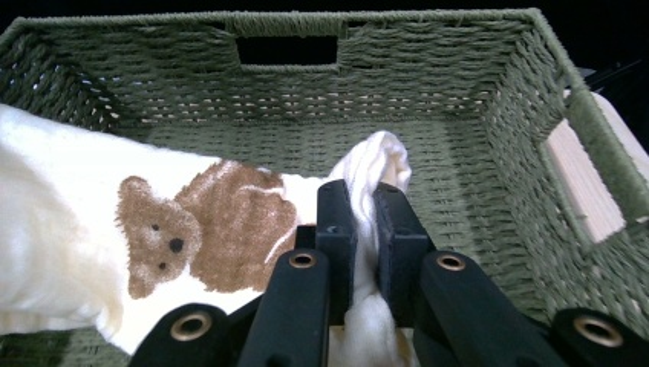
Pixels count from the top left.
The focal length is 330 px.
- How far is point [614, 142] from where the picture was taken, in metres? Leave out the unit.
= 0.177
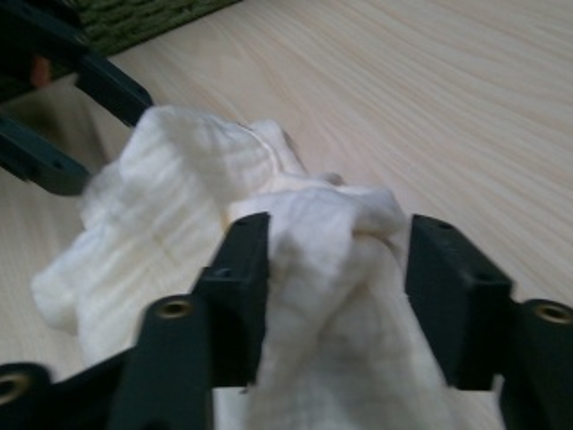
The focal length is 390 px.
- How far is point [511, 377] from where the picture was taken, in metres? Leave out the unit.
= 0.067
